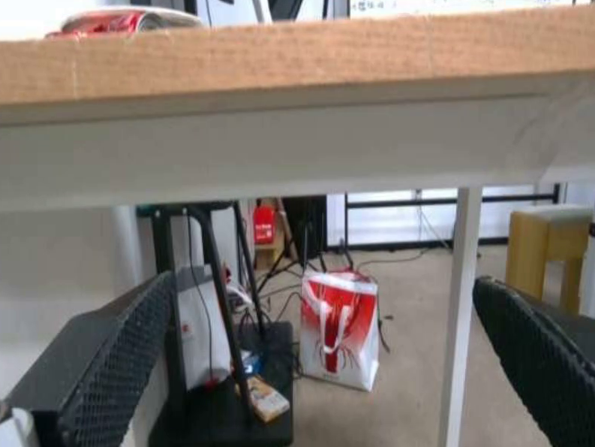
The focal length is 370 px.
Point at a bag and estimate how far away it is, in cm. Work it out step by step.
Position in the image: (338, 325)
Opposite edges: (301, 329), (377, 331)
Size in the image = √((377 - 301)² + (331 - 329)²) = 76 px
Actual size ≈ 28.9 cm
Depth = focal length × actual size / size in the image = 370 × 28.9 / 76 = 140.7 cm
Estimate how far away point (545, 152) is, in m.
0.23
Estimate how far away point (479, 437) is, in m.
1.12
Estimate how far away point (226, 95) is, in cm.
16.9
